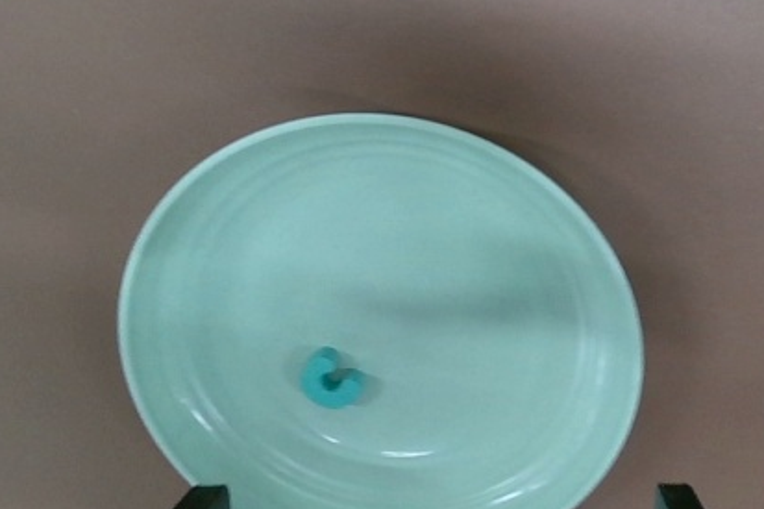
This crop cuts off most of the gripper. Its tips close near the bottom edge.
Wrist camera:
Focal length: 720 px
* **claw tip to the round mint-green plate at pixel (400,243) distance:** 12.7cm.
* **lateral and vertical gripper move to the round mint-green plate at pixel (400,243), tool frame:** Left by 2.4cm, then up by 4.7cm.
